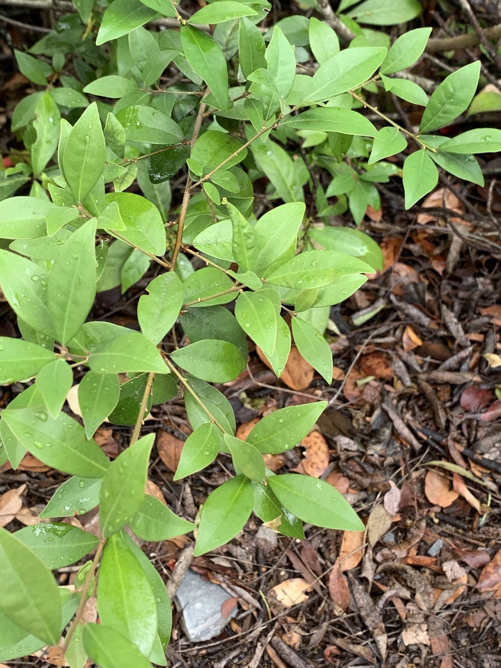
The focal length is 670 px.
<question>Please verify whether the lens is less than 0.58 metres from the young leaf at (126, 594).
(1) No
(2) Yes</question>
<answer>2</answer>
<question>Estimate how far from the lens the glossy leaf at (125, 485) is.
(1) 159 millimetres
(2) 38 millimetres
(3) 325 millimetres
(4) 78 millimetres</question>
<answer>3</answer>
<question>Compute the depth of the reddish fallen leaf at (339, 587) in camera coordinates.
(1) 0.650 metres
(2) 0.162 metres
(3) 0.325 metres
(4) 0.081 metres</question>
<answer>1</answer>
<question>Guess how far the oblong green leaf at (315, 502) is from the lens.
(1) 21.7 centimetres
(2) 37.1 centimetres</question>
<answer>2</answer>
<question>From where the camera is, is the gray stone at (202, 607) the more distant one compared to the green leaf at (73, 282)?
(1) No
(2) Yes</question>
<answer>2</answer>
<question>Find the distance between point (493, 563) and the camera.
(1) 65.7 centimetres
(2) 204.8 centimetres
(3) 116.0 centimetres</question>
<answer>1</answer>
